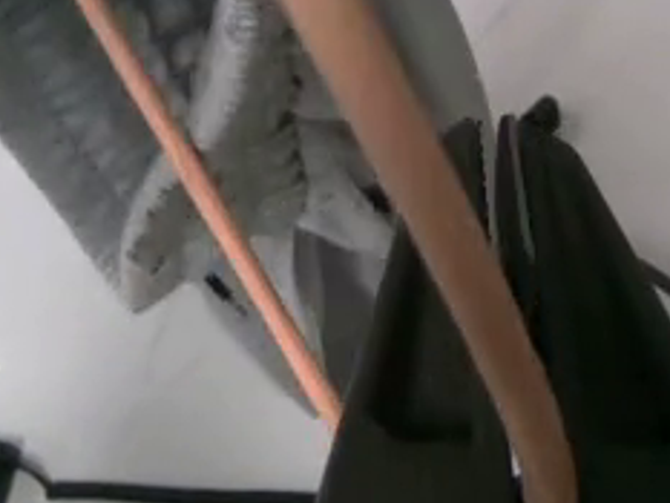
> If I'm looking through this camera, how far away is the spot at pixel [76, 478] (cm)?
About 115.7 cm.
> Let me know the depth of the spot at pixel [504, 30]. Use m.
About 1.323 m.
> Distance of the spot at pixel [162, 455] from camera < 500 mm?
No.
